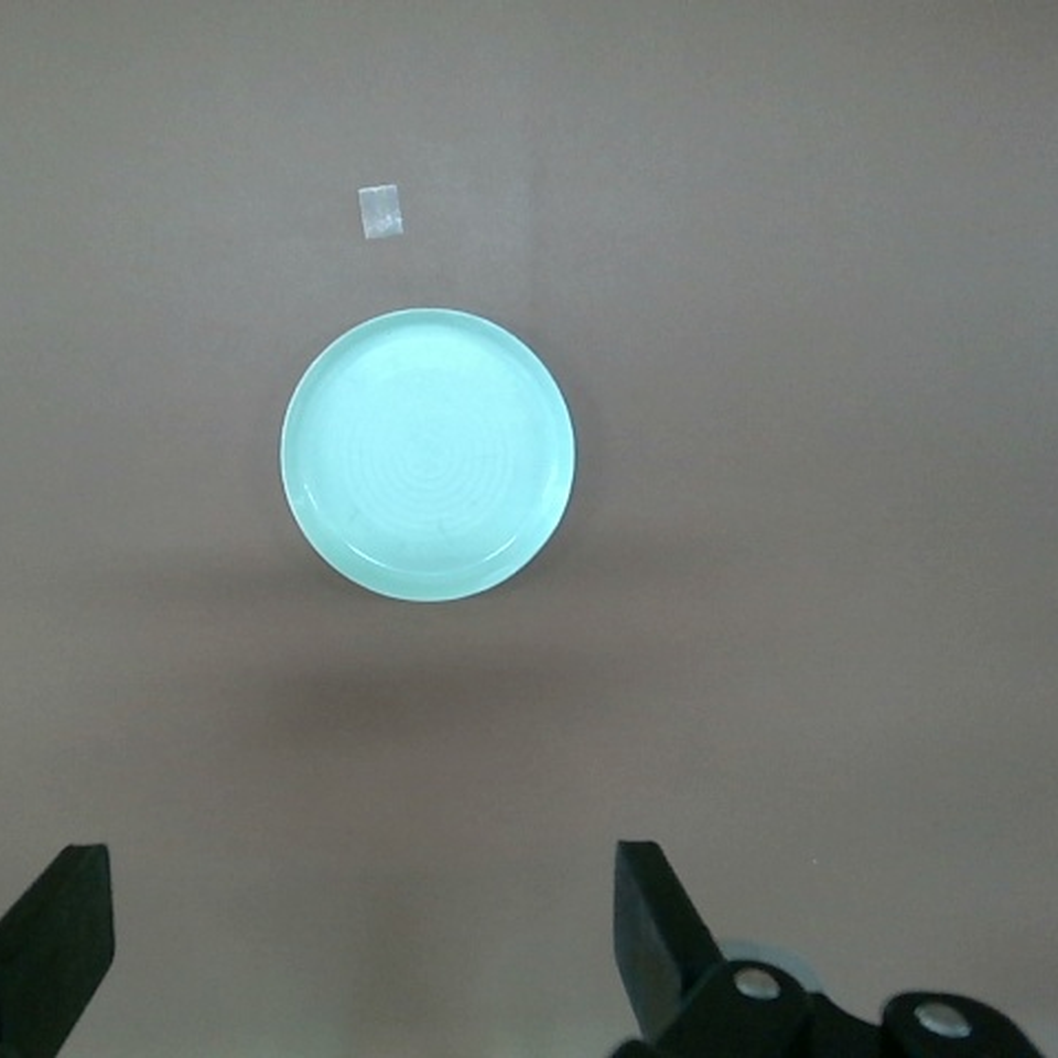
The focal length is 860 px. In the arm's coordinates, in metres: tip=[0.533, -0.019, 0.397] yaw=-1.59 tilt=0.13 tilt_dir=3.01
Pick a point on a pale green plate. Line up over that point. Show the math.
Pale green plate: pixel (426, 428)
Where the gripper would land: (409, 500)
Gap right in the picture ~ 0.011 m
Gap up in the picture ~ 0.046 m
Picture right, in the arm's axes = (cos(yaw), sin(yaw)) = (cos(-1.59), sin(-1.59)) = (-0.019, -1.000)
Picture up, in the arm's axes = (-sin(yaw), cos(yaw)) = (1.000, -0.019)
Move = gap right * picture right + gap up * picture up = 0.011 * (-0.019, -1.000) + 0.046 * (1.000, -0.019) = (0.046, -0.012) m
New position = tip + move = (0.533, -0.019) + (0.046, -0.012) = (0.579, -0.031) m
Distance to move = sqrt(0.046**2 + (-0.012)**2) = 0.048 m
Already lined up (within 0.02 m)? 0.048 >= 0.02, so no
